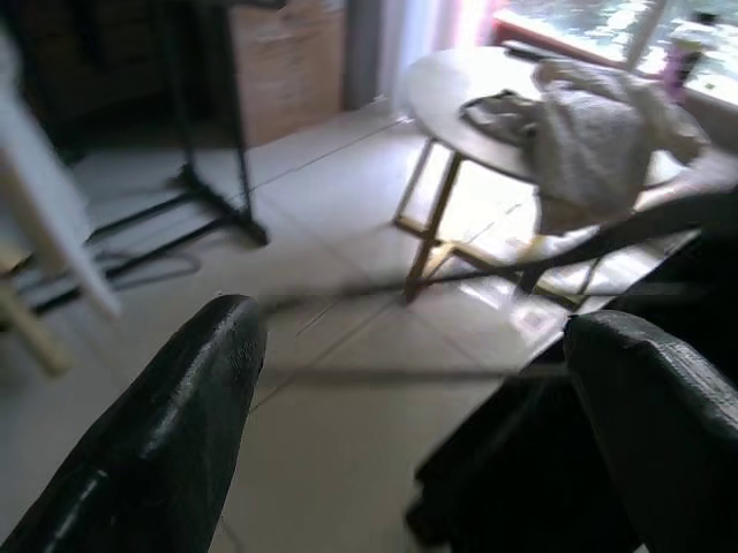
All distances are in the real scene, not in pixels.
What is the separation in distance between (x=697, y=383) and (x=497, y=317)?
1096 millimetres

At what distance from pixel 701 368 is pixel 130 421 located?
0.081 m

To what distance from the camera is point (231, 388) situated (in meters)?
0.083

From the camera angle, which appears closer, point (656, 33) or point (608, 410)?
point (608, 410)

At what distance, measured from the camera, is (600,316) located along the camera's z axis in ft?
0.310

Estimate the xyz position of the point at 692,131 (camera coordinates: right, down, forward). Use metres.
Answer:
(0.502, -0.240, 0.750)

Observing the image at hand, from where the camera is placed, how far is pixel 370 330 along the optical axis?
106.1 centimetres

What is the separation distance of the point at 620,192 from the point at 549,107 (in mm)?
186

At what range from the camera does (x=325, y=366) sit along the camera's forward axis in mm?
984

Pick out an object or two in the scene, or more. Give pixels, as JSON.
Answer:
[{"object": "blurred bar", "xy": [439, 375]}]

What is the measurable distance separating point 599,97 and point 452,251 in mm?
527

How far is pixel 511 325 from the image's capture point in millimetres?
1124

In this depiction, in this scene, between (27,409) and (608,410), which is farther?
(27,409)

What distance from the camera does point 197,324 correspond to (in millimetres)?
83

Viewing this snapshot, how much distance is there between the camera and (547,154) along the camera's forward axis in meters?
0.762

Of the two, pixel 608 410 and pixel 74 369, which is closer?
pixel 608 410

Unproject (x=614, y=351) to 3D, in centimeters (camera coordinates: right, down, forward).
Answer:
(4.3, 1.2, 8.5)

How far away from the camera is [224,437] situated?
79 millimetres
